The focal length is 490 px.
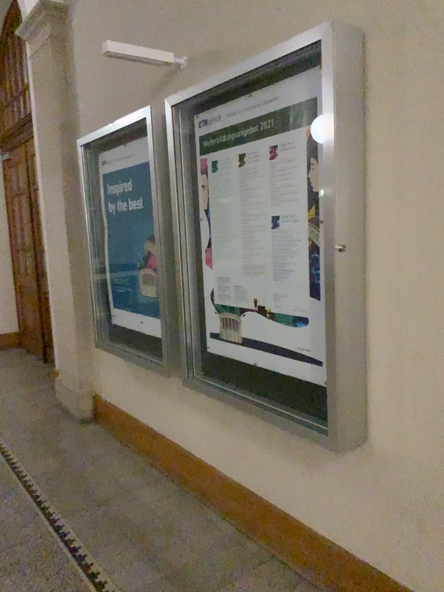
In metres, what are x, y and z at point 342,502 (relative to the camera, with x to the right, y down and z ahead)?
(0.49, 0.86, 2.00)

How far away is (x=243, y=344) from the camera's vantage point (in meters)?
2.30

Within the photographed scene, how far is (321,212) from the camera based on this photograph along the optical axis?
1704mm

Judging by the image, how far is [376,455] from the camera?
1.83 metres

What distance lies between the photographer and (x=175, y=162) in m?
2.57

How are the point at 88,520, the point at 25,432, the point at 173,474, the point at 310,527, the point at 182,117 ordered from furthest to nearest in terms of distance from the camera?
1. the point at 25,432
2. the point at 173,474
3. the point at 88,520
4. the point at 182,117
5. the point at 310,527

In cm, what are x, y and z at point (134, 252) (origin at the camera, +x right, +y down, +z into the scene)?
(-56, -24, 316)

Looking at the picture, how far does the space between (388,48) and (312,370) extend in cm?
117

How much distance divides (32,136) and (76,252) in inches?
43.3

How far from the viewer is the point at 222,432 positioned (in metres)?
2.67

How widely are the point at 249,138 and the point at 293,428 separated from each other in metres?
1.22

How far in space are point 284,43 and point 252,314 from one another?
1104mm

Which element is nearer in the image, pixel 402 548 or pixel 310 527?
pixel 402 548

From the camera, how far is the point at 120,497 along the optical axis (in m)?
2.90

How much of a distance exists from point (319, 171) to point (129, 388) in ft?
7.89

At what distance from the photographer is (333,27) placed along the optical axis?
1.68 metres

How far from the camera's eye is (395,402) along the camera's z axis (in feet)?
5.71

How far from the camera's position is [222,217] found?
2.34 metres

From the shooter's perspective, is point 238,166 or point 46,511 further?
point 46,511

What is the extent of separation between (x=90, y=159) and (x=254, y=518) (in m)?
2.47

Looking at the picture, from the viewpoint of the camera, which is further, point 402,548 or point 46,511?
point 46,511

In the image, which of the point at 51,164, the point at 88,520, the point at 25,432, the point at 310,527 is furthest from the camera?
the point at 51,164

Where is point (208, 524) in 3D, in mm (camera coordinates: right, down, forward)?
(-67, 1229, 2576)
